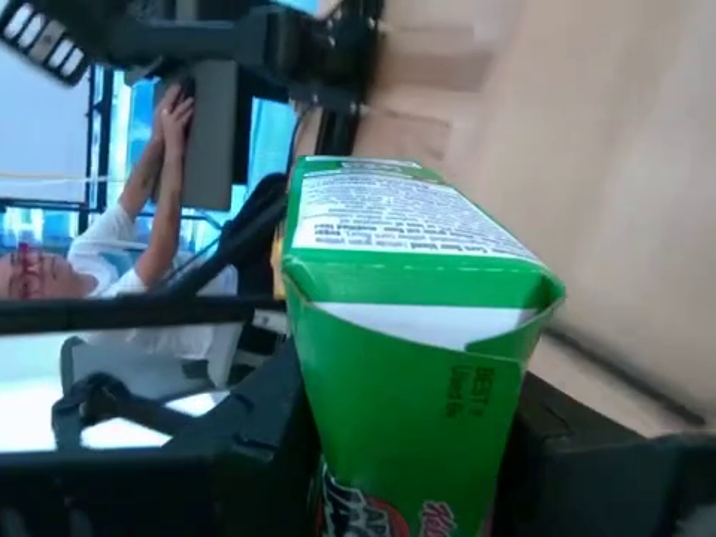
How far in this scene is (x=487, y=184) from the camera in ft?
1.056

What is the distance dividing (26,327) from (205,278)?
8.54 inches

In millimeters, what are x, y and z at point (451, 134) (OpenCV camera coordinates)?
(103, -149, 545)

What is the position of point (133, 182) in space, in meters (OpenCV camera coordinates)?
(-0.621, -0.237, 1.302)

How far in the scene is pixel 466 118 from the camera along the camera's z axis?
0.527 meters

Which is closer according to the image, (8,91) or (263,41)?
(263,41)

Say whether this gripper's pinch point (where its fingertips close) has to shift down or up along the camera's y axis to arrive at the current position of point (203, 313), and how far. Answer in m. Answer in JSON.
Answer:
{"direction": "down", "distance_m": 0.044}

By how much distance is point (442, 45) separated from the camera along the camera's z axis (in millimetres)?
555

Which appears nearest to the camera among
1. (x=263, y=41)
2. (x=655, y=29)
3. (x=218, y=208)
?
(x=655, y=29)

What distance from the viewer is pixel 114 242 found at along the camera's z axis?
1.360 m

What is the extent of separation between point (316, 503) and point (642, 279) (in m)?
0.226

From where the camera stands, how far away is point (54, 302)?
0.556 meters

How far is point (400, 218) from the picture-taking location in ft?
0.266

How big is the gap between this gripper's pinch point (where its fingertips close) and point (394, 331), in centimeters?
5.2

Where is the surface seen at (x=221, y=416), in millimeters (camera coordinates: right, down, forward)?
(-20, 22, 69)

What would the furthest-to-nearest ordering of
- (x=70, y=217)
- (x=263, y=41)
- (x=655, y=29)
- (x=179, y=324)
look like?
(x=70, y=217) > (x=179, y=324) > (x=263, y=41) > (x=655, y=29)

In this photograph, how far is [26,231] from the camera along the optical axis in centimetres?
278.8

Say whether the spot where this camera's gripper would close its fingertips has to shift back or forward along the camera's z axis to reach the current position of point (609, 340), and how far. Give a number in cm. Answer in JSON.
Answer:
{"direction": "forward", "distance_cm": 14.7}

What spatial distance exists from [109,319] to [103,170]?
2606mm

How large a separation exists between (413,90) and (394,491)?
0.586 meters

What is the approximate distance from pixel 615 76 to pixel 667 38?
0.026m

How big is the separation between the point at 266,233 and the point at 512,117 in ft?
1.433

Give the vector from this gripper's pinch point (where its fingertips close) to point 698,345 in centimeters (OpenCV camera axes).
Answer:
(14.9, 1.6, 11.5)

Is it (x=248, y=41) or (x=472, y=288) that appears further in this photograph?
(x=248, y=41)

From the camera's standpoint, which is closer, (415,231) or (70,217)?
(415,231)

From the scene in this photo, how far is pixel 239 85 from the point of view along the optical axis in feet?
2.996

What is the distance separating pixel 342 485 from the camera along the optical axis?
6.9 centimetres
